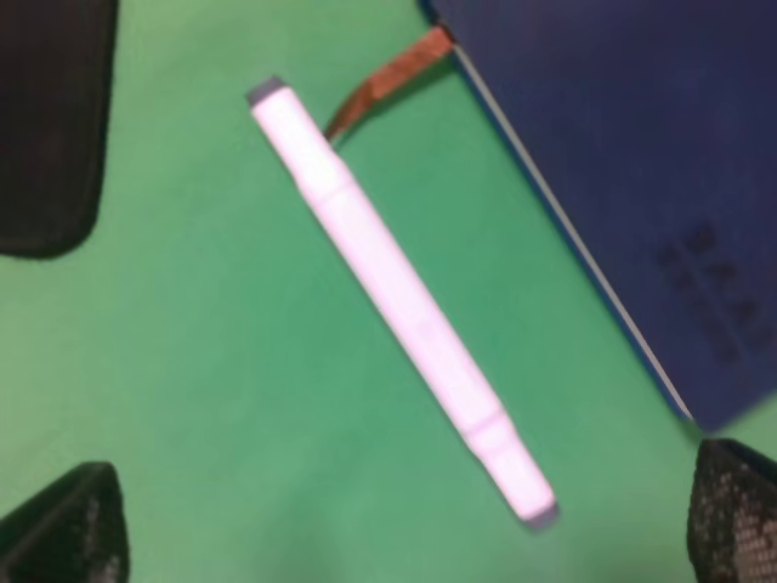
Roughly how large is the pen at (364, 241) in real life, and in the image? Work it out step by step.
Actual span ≈ 16.5 cm
Endpoints: (261, 85), (550, 522)
Span in the image = √((550 - 261)² + (522 - 85)²) = 524 px
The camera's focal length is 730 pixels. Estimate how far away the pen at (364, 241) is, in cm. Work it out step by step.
Depth = focal length × actual span / span in the image = 730 × 16.5 / 524 = 23.0 cm
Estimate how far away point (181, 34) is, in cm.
22.2
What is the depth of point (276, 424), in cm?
23.5
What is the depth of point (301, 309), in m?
0.233
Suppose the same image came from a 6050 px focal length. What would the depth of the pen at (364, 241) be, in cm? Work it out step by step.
Depth = focal length × actual span / span in the image = 6050 × 16.5 / 524 = 190.5 cm
